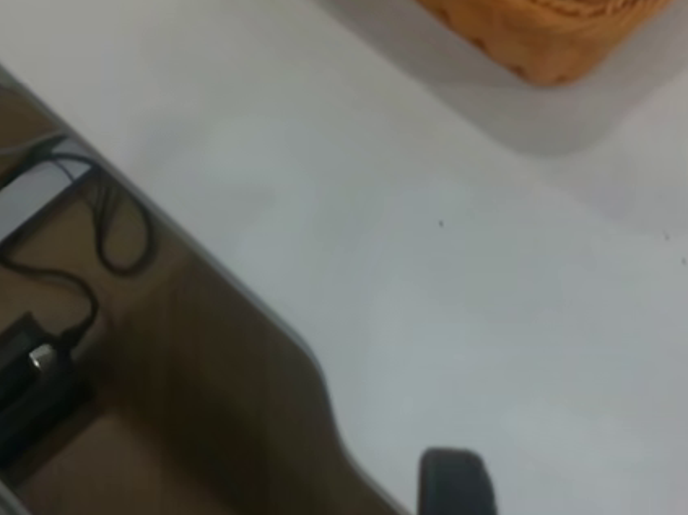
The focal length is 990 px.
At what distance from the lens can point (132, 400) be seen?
1.27 m

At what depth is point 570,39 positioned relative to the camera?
1.276 feet

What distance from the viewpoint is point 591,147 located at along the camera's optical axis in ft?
1.53

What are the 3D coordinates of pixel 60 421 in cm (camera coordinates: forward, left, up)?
(126.1, 36.5, -21.2)

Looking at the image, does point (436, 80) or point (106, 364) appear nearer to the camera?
point (436, 80)

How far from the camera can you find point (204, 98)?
473 mm

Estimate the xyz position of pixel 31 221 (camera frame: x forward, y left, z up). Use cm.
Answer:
(136.1, 43.4, 5.0)

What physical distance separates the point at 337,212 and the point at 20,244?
101.5cm

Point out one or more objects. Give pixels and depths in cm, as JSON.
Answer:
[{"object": "black box", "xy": [0, 387], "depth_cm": 118.8}]

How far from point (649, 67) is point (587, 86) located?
32 millimetres

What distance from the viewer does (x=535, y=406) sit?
0.42m

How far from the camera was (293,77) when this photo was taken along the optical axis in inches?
18.82

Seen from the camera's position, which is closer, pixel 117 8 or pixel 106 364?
pixel 117 8

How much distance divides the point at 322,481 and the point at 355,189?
83.1 cm

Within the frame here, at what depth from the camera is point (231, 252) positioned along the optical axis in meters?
0.44

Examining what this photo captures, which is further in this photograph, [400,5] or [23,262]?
[23,262]

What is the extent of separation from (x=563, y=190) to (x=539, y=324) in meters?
0.07

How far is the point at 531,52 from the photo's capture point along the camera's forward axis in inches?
16.59
